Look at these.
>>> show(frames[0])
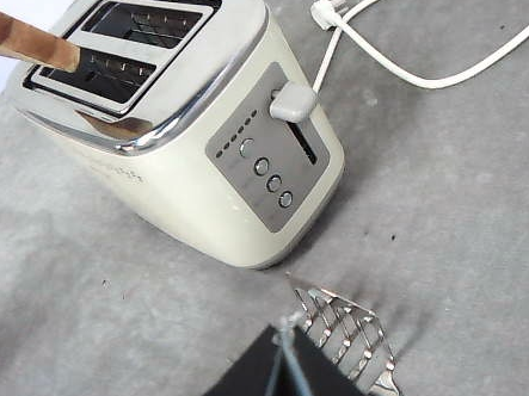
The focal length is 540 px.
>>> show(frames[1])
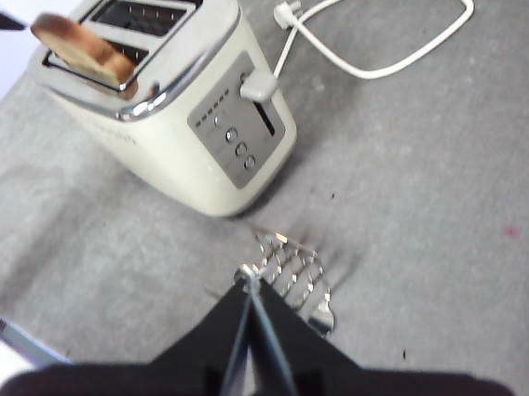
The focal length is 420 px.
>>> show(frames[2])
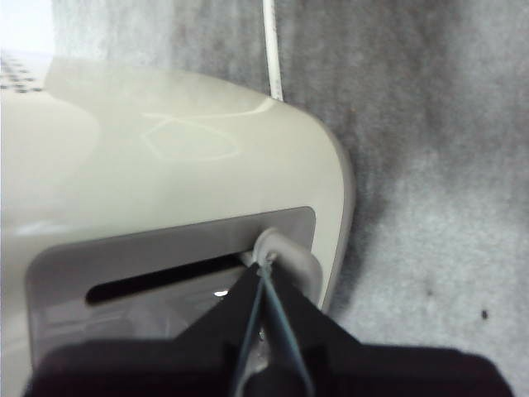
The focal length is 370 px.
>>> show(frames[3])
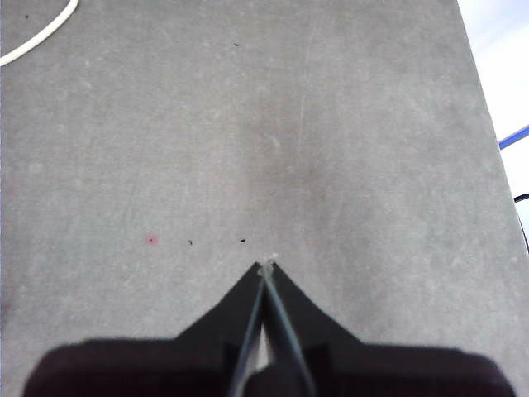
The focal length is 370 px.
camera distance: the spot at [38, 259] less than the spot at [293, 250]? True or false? True
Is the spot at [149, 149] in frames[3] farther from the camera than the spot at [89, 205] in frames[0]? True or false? False
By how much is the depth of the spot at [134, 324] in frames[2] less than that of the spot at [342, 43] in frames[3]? 38.8 cm
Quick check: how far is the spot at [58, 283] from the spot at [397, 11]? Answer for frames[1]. About 55.0 cm
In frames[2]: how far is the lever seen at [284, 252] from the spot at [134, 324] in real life About 5.6 cm
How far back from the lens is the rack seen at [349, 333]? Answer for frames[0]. About 39.8 cm
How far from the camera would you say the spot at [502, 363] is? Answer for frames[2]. About 14.9 cm
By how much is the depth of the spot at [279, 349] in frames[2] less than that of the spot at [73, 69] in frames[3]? 29.1 cm
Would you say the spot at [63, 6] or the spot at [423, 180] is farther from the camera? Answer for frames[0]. The spot at [63, 6]
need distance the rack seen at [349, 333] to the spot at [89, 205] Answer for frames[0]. About 38.2 cm
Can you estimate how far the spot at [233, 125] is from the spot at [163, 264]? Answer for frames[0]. About 22.4 cm
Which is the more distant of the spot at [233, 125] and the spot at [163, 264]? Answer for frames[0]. The spot at [163, 264]
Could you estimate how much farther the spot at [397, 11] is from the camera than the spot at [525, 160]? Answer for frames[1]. About 16.7 cm
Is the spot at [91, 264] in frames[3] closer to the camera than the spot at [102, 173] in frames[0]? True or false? True
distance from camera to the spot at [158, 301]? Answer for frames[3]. About 34.2 cm
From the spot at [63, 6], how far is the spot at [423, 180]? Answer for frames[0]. About 81.0 cm
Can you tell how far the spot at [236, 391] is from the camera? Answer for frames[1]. About 9.7 cm
